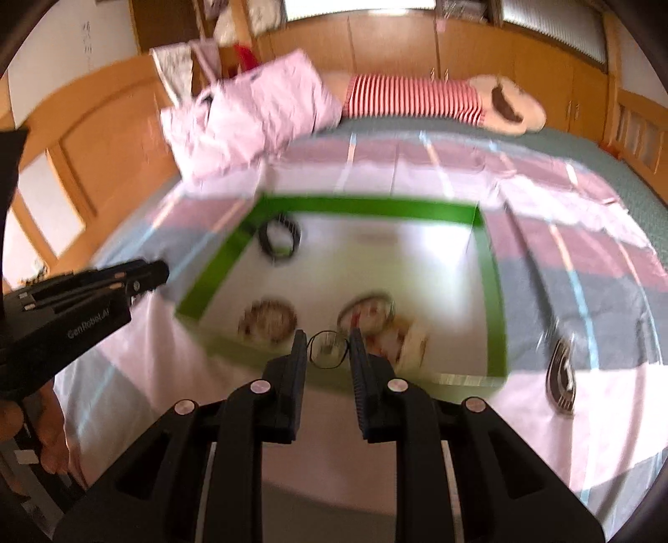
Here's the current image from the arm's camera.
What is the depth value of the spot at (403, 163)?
Approximately 49.0 centimetres
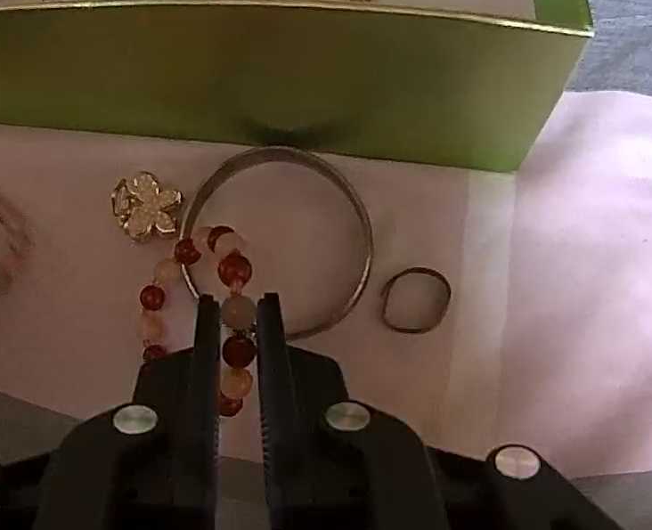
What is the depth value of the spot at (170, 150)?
Approximately 17.8 centimetres
